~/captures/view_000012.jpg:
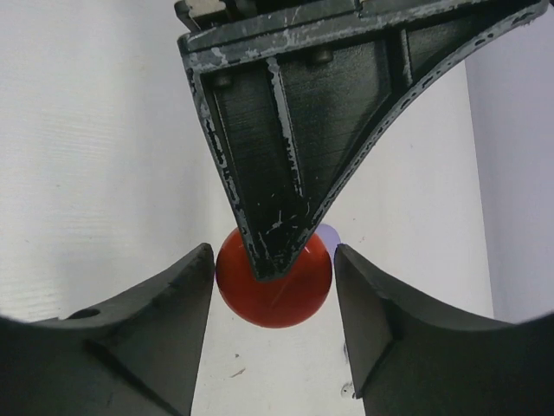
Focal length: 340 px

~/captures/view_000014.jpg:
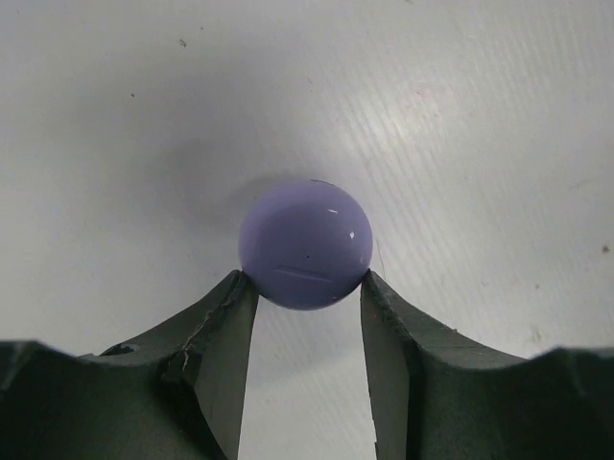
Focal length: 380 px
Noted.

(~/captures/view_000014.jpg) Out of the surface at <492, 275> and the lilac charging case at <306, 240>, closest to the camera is the lilac charging case at <306, 240>.
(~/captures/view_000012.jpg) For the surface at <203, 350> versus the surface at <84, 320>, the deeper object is the surface at <203, 350>.
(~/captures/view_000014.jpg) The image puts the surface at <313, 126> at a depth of 15.8 centimeters.
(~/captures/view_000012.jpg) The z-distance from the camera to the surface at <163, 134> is 31.3 centimeters.
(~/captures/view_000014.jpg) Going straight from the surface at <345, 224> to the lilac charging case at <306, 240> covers 1.4 centimeters.
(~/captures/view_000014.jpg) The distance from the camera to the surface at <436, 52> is 15.2 centimeters.
